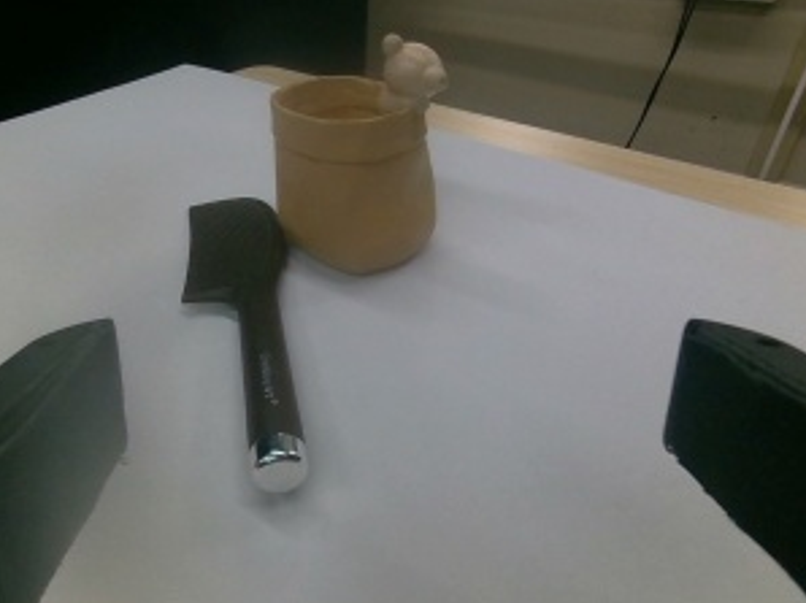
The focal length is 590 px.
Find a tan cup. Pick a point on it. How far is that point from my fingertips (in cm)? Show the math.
Where the fingertips would meet: at (386, 336), depth ≈ 11.2 cm
Tan cup: at (355, 169), depth ≈ 26.4 cm
Ahead = object depth - fingertip depth = 26.4 - 11.2 = 15.2 cm
Right of the fingertips ≈ -0.2 cm
Down from the fingertips ≈ -6.6 cm
Distance = sqrt(ahead^2 + right^2 + down^2) = sqrt(15.2^2 + (-0.2)^2 + (-6.6)^2) = 16.6 cm
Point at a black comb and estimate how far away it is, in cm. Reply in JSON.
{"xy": [255, 344], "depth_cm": 23.5}
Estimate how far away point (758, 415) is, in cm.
7.4
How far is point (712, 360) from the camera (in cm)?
8.1
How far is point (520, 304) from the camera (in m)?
0.271
